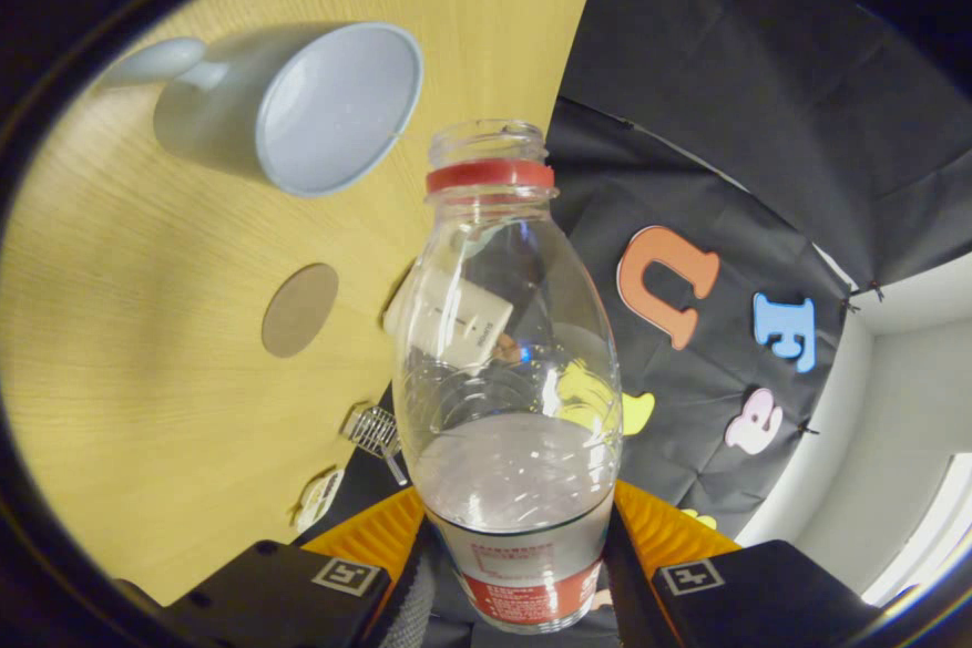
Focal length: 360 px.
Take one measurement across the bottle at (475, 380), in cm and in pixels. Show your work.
True span: about 6.0 cm
Edges: (394, 388), (617, 367)
Apparent span = sqrt((617 - 394)^2 + (388 - 367)^2) = 224 px
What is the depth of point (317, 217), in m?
0.258
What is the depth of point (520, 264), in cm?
8.4
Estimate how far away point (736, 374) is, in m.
0.998
